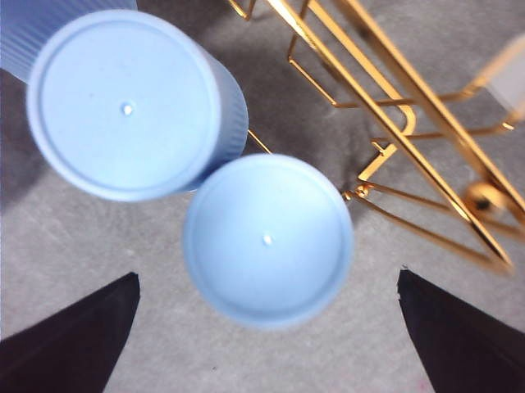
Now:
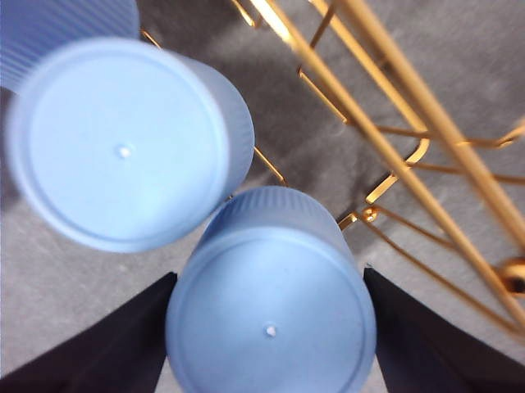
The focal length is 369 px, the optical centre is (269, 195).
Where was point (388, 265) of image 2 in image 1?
[383, 240]
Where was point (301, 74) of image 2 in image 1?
[291, 61]
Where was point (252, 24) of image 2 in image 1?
[243, 15]
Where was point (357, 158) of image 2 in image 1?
[348, 138]
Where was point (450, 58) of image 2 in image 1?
[432, 39]
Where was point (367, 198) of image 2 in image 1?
[359, 177]
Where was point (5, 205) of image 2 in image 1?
[16, 196]
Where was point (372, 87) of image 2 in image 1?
[359, 69]
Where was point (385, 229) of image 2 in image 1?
[378, 203]
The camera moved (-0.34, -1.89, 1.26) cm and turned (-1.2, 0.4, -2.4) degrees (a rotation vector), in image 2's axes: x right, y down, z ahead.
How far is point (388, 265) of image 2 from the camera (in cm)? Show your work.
Match in image 1: (383, 240)
Lens distortion: small
Corrected for the turn = (383, 240) rotated by (1.2, -0.4, 2.4) degrees = (378, 237)
Disparity in y = 237 − 265 = -28 px
Pixels from centre = 237 − 195 = 42 px
Depth = (focal length × move down − pixels from centre × move ahead) / disparity = (369 × (-1.89) − 42 × 1.26) / (-28) = (-697.41 − 52.92) / (-28) = -750.33 / (-28) = 26.8 cm
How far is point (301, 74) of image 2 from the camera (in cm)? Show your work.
Match in image 1: (291, 61)
Lens distortion: small
Corrected for the turn = (291, 61) rotated by (1.2, -0.4, 2.4) degrees = (294, 53)
Disparity in y = 53 − 74 = -21 px
Pixels from centre = 53 − 195 = -142 px
Depth = (focal length × move down − pixels from centre × move ahead) / disparity = (369 × (-1.89) − (-142) × 1.26) / (-21) = (-697.41 − (-178.92)) / (-21) = -518.49 / (-21) = 24.7 cm
